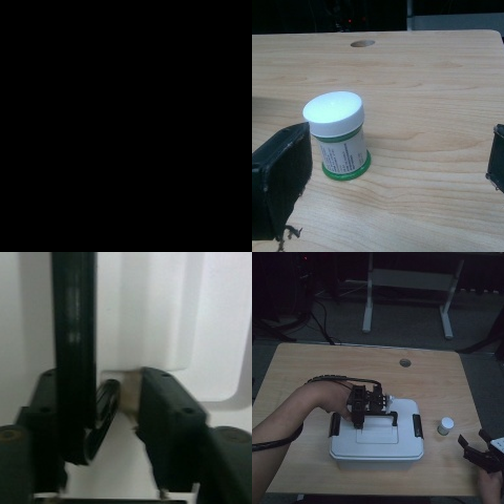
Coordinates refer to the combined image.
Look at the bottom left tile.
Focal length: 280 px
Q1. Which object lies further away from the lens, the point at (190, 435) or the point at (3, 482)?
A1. Farther: the point at (190, 435)

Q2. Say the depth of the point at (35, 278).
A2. That's 0.094 meters.

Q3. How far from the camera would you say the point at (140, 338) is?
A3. 0.098 meters.

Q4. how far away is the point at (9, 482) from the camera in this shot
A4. It's 0.054 meters away.

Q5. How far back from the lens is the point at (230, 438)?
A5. Maybe 0.074 meters.

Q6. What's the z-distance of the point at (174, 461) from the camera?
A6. Depth: 0.077 meters.

